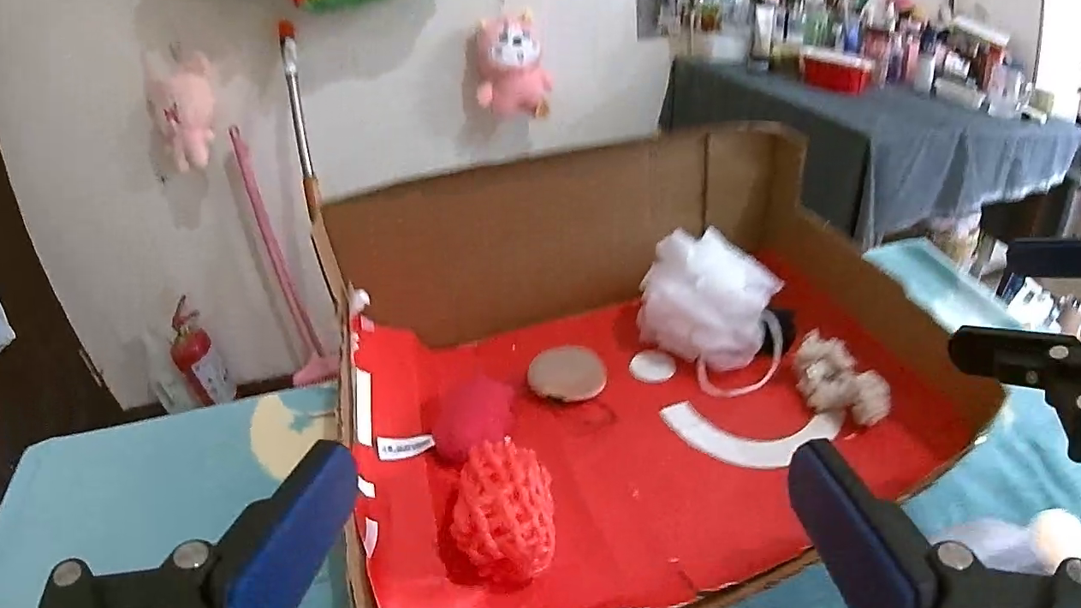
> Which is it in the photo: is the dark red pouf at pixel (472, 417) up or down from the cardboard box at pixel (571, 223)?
down
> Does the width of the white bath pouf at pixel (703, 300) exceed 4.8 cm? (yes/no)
yes
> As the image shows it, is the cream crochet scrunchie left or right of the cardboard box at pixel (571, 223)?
right
